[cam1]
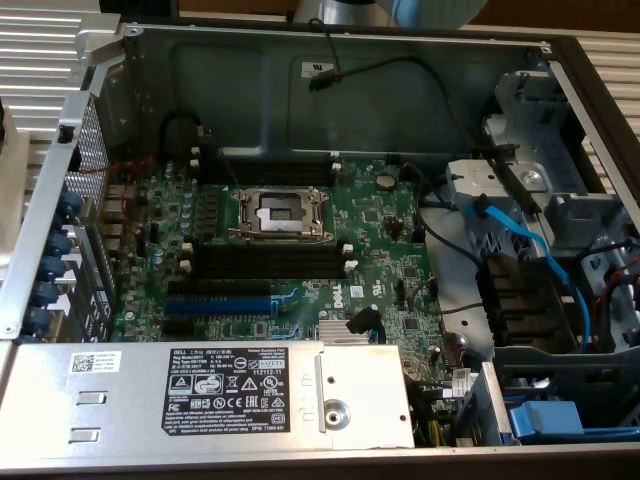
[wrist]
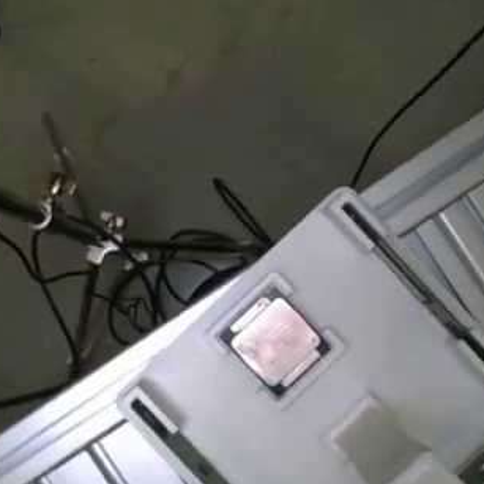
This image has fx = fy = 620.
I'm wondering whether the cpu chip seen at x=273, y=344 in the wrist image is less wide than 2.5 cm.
no

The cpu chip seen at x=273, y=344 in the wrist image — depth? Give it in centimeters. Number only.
36.7

